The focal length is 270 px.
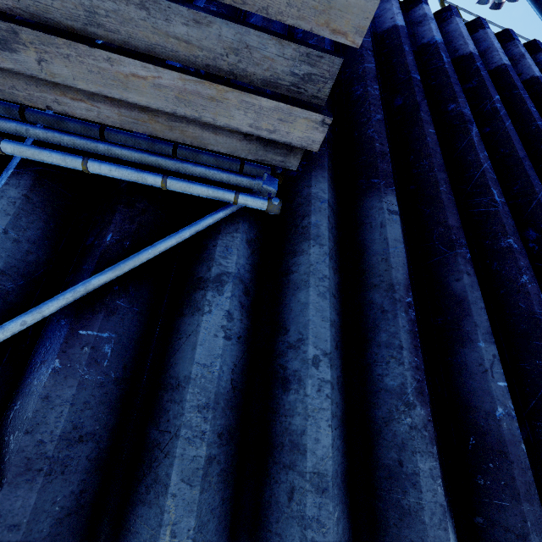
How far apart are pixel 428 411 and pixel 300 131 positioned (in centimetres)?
140

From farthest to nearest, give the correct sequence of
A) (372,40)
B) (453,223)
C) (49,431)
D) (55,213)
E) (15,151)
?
(372,40) > (453,223) > (55,213) > (15,151) > (49,431)

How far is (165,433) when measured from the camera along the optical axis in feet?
3.41

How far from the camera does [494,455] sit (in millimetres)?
1294

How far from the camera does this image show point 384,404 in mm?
1308

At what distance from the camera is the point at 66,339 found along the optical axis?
1.05m

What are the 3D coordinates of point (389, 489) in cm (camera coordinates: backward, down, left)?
(-117, 94, -51)

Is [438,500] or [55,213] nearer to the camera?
[438,500]

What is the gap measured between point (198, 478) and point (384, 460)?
82 cm

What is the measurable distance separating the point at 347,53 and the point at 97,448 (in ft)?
11.9

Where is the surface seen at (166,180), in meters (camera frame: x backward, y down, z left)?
(-1.30, -0.43, 0.50)

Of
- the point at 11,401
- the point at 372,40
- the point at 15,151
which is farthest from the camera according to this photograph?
the point at 372,40

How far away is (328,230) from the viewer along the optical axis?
5.20 ft

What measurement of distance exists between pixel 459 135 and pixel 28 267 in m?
3.32

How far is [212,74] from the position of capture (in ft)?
6.85

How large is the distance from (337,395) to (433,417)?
0.50 metres

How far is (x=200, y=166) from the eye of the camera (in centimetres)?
138

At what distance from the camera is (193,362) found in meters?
1.12

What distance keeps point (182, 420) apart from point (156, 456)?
0.16 m

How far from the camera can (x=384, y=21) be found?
10.6 ft

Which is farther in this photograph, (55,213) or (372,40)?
(372,40)

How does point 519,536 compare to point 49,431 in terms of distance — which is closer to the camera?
point 49,431

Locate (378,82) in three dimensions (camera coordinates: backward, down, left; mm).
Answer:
(-2590, -1801, -1032)
